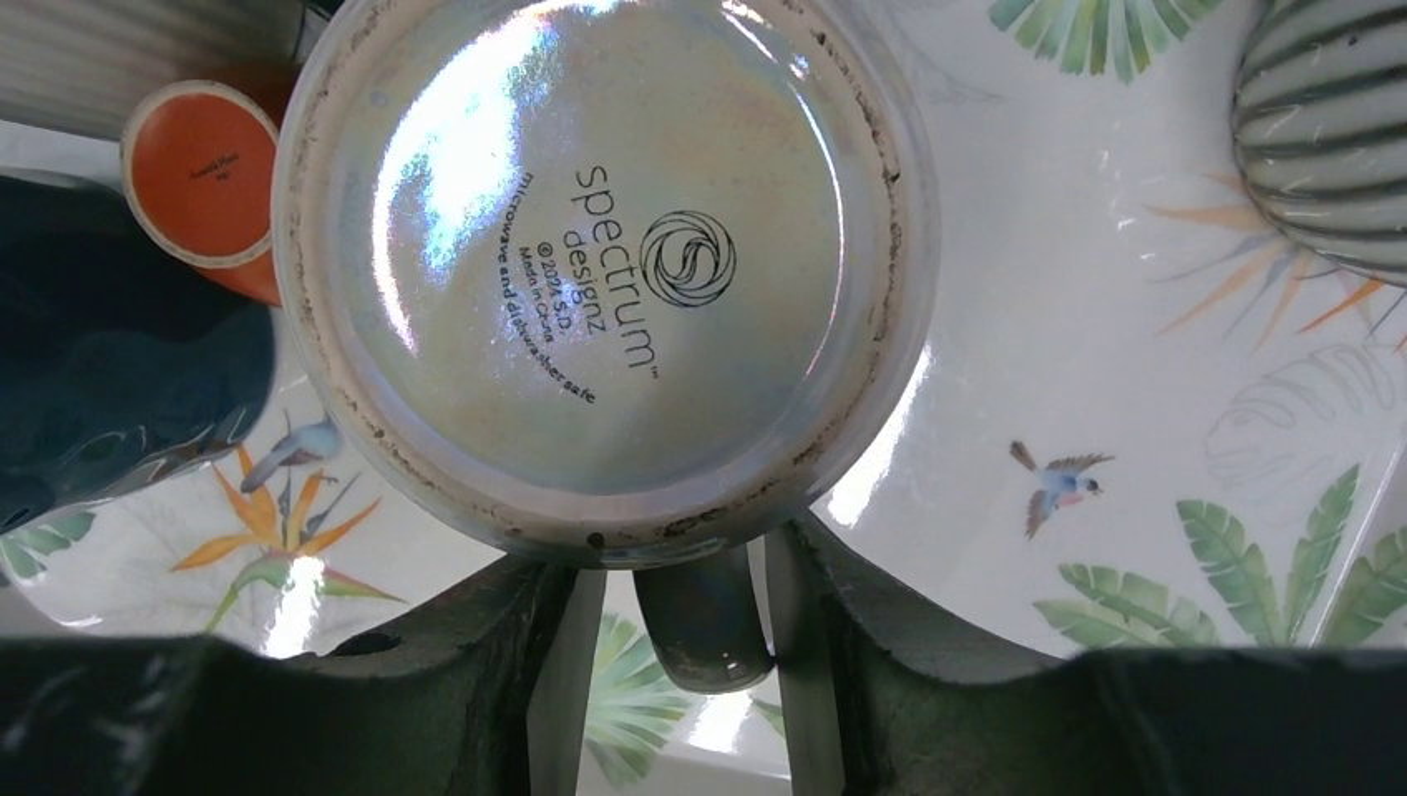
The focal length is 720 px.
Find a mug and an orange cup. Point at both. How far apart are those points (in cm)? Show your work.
Mug: at (608, 206), depth: about 8.8 cm
Orange cup: at (203, 128), depth: about 14.6 cm
Gap across the image: about 9.7 cm
Depth gap = 14.6 - 8.8 = 5.8 cm
Straight-line distance = sqrt(gap across the image^2 + depth gap^2) = sqrt(9.7^2 + 5.8^2) = 11.3 cm
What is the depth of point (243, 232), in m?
0.150
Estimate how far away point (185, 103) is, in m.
0.145
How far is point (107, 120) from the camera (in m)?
0.163
